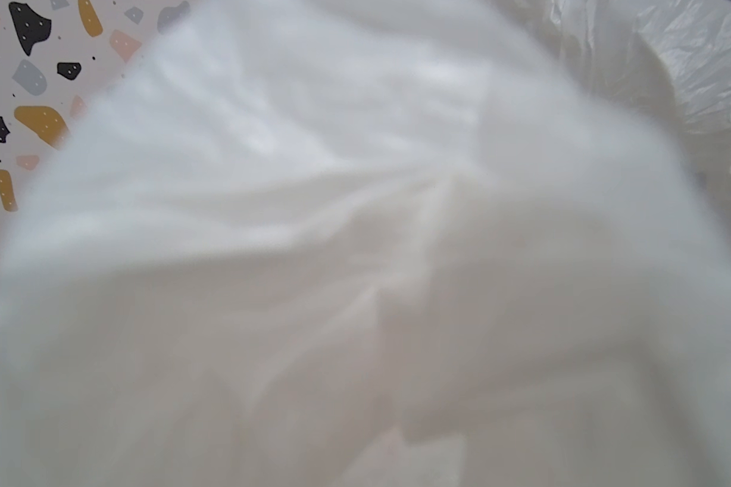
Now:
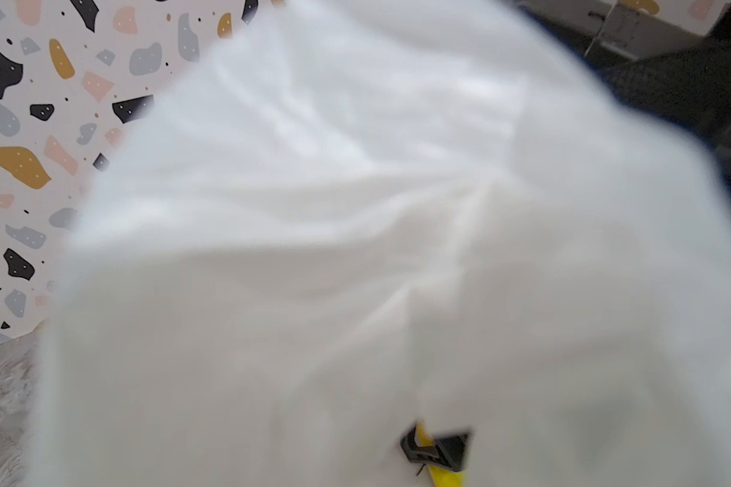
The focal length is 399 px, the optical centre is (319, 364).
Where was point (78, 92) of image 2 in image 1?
[105, 51]
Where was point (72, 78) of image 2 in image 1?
[100, 36]
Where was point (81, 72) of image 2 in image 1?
[109, 29]
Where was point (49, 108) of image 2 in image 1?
[76, 66]
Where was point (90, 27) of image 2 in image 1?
out of view
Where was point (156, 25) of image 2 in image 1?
out of view
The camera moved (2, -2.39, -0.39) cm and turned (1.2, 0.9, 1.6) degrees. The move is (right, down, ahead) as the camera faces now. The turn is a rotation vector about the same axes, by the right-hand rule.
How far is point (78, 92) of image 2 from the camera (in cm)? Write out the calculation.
In image 1: (105, 51)
Lens distortion: small, but non-square pixels can throw off triangulation
Depth ≈ 48.7 cm
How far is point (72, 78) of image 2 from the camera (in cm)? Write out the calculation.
In image 1: (100, 36)
Lens distortion: small, but non-square pixels can throw off triangulation
Depth ≈ 47.8 cm
